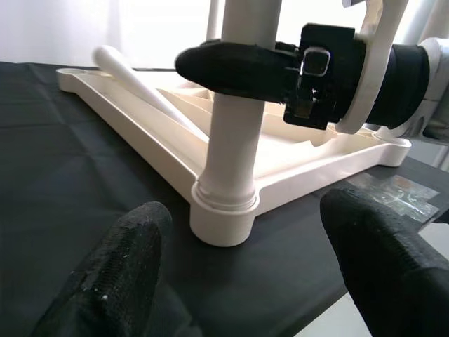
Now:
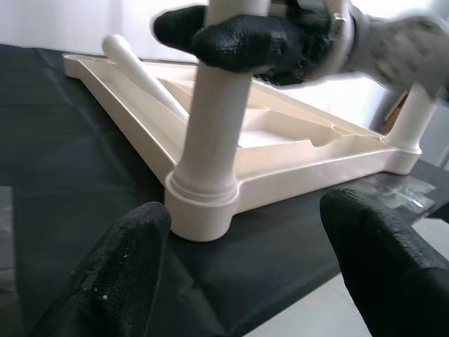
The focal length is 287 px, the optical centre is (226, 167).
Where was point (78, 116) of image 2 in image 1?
[74, 134]
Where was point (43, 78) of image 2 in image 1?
[35, 95]
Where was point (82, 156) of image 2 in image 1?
[79, 176]
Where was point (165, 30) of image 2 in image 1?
moved
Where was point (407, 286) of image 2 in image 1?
on the gripper
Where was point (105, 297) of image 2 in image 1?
on the gripper
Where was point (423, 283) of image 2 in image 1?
on the gripper
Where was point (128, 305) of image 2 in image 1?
on the gripper
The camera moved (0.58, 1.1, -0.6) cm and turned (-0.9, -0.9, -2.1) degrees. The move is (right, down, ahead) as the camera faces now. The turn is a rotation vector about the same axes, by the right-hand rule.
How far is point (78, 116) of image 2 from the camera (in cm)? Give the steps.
Same point in image 1: (74, 134)
Lens distortion: small
With the camera's turn undone = (74, 134) rotated by (0.9, 0.9, 2.1) degrees = (81, 124)
Parallax in y = 124 − 116 = 8 px, too small to triangulate
Estimated depth ≈ 37.0 cm
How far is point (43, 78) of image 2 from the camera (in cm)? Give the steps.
Same point in image 1: (35, 95)
Lens distortion: small
With the camera's turn undone = (35, 95) rotated by (0.9, 0.9, 2.1) degrees = (43, 84)
Parallax in y = 84 − 78 = 6 px, too small to triangulate
Estimated depth ≈ 47.3 cm
